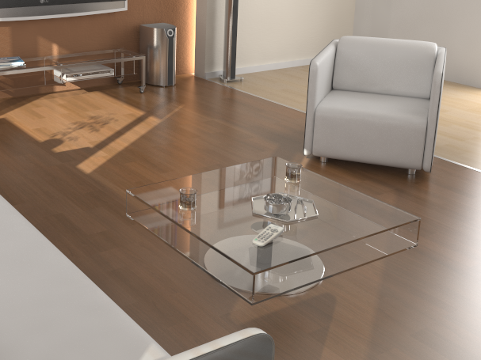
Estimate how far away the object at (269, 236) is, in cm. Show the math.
Opposite edges: (256, 245), (278, 225)
Actual size ~ 11.9 cm
Apparent size = sqrt((278 - 256)**2 + (245 - 225)**2) = 30 px
Focal length ~ 700 px
Depth = focal length * actual size / apparent size = 700 * 11.9 / 30 = 277.7 cm
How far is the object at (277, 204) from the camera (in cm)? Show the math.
Opposite edges: (264, 201), (291, 201)
Actual size ~ 11.5 cm
Apparent size = 291 - 264 = 27 px
Depth = focal length * actual size / apparent size = 700 * 11.5 / 27 = 298.1 cm
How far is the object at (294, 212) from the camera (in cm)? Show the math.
Opposite edges: (251, 202), (318, 214)
Actual size ~ 29.3 cm
Apparent size = sqrt((318 - 251)**2 + (214 - 202)**2) = 68 px
Depth = focal length * actual size / apparent size = 700 * 29.3 / 68 = 301.6 cm
